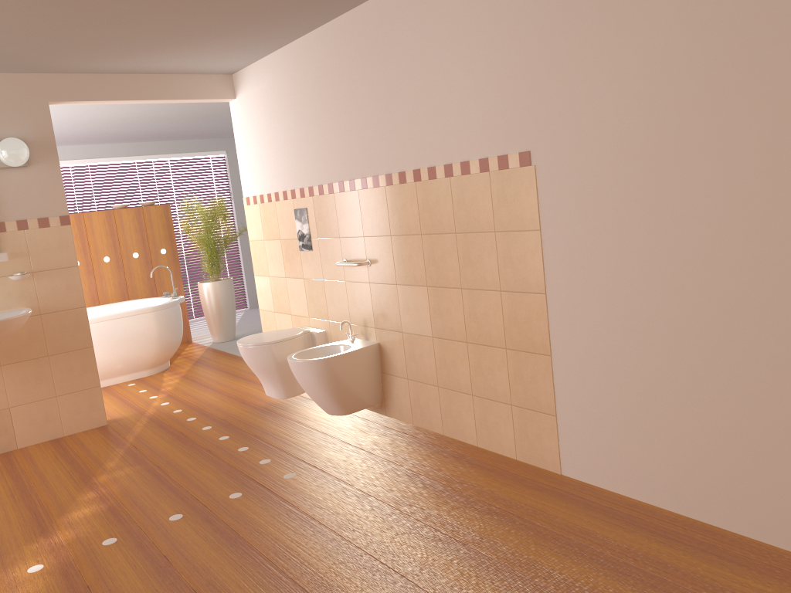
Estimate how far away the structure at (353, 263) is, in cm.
399.2
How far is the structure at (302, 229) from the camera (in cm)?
447.2
